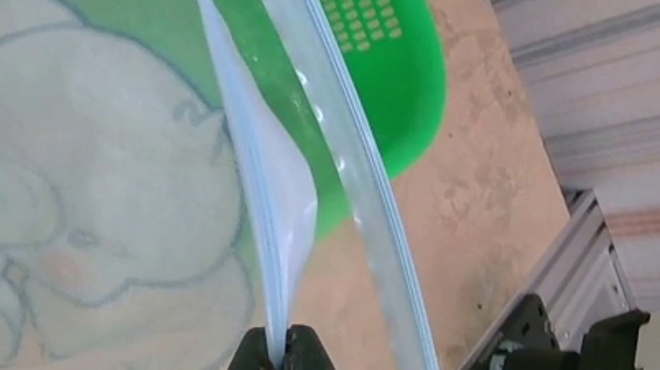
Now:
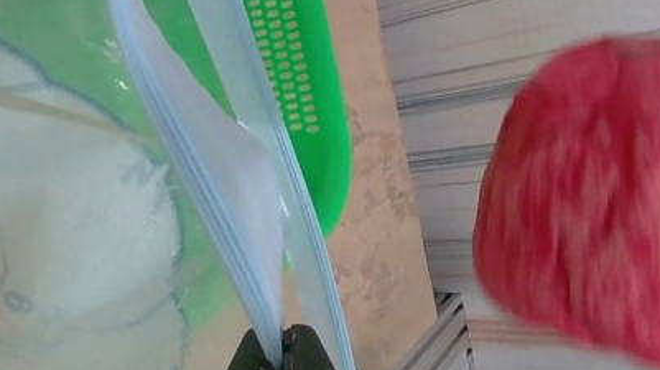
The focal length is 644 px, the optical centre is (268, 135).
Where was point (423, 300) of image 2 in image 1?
[551, 201]
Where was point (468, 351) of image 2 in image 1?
[610, 247]
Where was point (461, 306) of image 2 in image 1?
[595, 202]
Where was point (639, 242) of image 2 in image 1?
moved
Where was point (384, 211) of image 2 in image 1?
[493, 113]
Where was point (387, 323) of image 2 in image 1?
[515, 229]
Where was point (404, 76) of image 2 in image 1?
out of view
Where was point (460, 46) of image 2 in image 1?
out of view
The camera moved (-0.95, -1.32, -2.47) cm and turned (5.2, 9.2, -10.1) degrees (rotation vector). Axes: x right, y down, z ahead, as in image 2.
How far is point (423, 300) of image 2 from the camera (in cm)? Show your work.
In image 1: (551, 201)
Lens distortion: small
Corrected for the turn = (551, 201) rotated by (-5.2, -9.2, 10.1) degrees = (419, 294)
Disparity in y = 294 − 300 = -6 px, too small to triangulate
Estimated depth ≈ 73.1 cm
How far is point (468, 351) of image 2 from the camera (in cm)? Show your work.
In image 1: (610, 247)
Lens distortion: small
Corrected for the turn = (610, 247) rotated by (-5.2, -9.2, 10.1) degrees = (465, 346)
Disparity in y = 346 − 351 = -5 px, too small to triangulate
Estimated depth ≈ 81.3 cm
